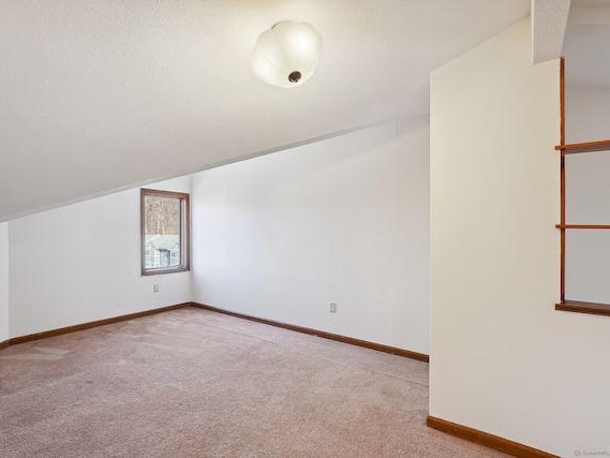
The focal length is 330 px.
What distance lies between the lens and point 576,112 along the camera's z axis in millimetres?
2820

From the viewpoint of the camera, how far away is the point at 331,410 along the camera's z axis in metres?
2.45

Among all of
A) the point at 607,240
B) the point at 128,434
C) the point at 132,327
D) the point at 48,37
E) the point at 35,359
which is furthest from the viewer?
the point at 132,327

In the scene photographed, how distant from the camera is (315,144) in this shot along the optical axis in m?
4.20

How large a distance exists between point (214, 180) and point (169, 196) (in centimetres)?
83

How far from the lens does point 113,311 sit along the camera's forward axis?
15.5 feet

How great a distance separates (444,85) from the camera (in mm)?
2210

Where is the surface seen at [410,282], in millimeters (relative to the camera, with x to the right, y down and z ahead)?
(1095, 558, 3422)

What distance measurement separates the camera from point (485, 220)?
2.05 m

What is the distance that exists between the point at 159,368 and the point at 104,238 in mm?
2378

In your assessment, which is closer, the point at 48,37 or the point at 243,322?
the point at 48,37

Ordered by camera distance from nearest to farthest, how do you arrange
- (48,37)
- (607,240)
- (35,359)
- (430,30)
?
1. (48,37)
2. (430,30)
3. (607,240)
4. (35,359)

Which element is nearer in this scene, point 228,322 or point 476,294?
point 476,294

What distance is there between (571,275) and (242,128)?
297 centimetres

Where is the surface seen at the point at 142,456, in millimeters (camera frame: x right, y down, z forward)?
(-968, 1351, 1961)

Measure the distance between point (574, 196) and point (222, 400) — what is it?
3.36 m

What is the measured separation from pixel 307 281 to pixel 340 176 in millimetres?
1406

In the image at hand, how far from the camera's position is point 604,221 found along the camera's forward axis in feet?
8.80

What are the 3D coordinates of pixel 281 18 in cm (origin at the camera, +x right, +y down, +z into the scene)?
(-11, -97, 152)

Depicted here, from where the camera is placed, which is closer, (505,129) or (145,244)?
(505,129)

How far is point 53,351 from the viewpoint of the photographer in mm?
3641

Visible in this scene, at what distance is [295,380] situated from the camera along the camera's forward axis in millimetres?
2942

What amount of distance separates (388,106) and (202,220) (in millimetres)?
3875
